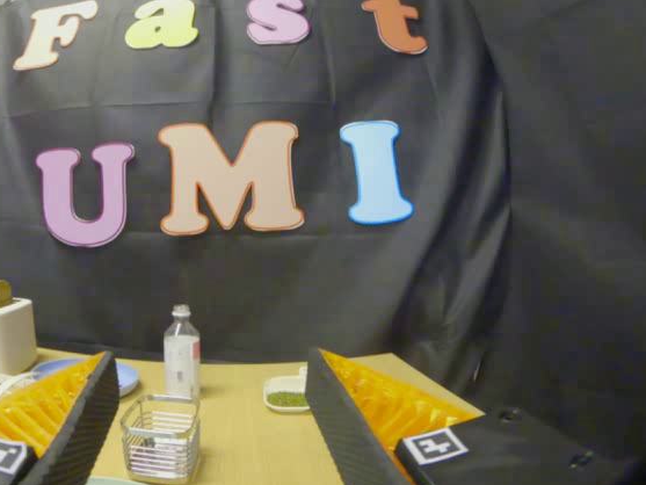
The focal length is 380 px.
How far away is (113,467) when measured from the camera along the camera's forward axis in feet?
1.06

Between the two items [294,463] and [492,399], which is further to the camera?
[492,399]

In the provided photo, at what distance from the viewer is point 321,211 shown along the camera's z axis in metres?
0.93

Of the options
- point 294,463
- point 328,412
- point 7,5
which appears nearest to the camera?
point 328,412

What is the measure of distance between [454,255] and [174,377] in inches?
28.50

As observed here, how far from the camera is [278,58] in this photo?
93.7cm

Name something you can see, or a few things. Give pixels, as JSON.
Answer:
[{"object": "small wire basket", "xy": [160, 436]}, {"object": "blue plate", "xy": [124, 375]}, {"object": "clear bottle", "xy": [183, 352]}]

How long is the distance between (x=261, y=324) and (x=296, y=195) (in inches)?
14.47

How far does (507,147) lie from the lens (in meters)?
1.00

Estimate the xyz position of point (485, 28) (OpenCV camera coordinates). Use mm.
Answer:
(635, -793, 1034)

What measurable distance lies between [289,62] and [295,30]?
0.14 meters

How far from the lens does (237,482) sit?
33.8 cm

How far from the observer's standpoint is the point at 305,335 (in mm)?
900

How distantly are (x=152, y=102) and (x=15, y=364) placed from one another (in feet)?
2.66

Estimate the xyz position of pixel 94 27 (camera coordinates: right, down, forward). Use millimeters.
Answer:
(-668, -781, 846)

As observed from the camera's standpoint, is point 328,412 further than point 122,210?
No

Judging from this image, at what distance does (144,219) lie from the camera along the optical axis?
858 mm

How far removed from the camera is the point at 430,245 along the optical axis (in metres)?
0.92
